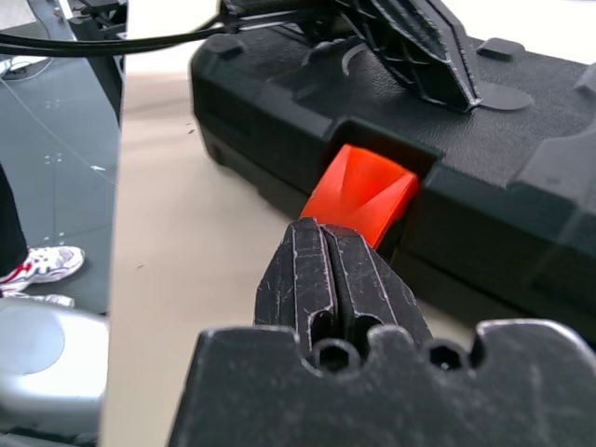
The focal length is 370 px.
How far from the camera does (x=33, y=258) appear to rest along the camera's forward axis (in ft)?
3.299

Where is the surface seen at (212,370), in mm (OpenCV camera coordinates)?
(-10, 19, 47)

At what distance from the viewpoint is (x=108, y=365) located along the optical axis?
13.6 centimetres

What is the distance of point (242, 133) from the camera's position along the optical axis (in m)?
0.166

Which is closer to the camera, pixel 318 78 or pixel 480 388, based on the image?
pixel 480 388

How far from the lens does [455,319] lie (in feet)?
0.451

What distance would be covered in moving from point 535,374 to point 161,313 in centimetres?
13.7

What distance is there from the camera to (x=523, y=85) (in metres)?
0.151

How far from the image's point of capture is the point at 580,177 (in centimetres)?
11.0

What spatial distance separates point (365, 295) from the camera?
6.5 centimetres

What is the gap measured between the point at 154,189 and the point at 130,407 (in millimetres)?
116

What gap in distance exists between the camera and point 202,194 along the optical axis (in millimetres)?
202

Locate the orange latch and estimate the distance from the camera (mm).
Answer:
(363, 190), 112 mm

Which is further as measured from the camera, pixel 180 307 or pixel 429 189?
pixel 180 307

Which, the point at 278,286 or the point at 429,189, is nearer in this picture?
the point at 278,286

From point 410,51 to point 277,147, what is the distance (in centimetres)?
6.1

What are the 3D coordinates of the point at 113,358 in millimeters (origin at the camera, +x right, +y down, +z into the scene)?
(-68, 52, 138)

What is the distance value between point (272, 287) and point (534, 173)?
0.298 ft
